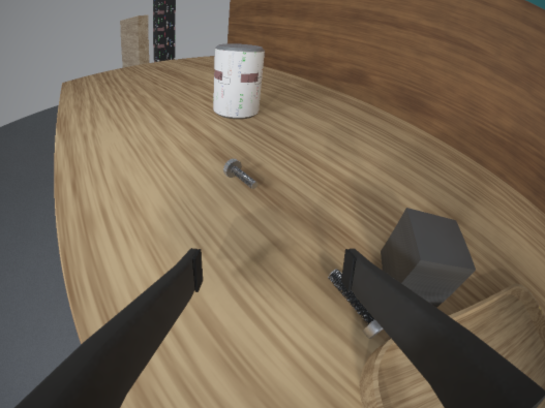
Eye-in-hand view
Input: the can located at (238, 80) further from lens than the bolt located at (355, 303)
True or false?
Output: true
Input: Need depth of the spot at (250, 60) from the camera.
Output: around 31 cm
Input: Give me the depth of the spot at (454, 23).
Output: around 34 cm
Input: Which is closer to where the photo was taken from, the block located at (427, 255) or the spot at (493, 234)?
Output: the block located at (427, 255)
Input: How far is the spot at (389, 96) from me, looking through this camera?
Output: around 54 cm
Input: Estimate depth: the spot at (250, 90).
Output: around 34 cm
